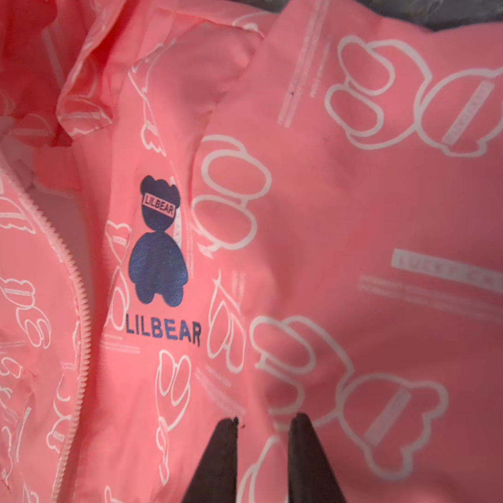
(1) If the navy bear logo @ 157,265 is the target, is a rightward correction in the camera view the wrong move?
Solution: Yes
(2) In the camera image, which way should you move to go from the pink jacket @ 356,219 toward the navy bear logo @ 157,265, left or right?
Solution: Left
